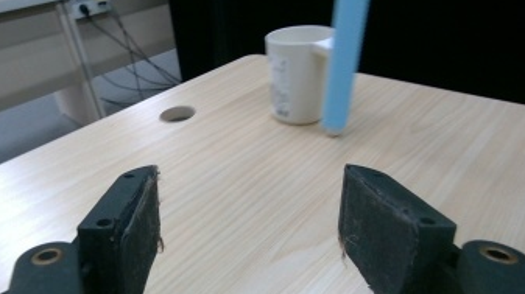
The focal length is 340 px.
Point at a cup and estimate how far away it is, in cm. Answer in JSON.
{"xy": [298, 44], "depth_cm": 33.7}
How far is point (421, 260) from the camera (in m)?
0.069
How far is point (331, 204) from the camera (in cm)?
28.4
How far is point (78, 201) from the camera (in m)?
0.319
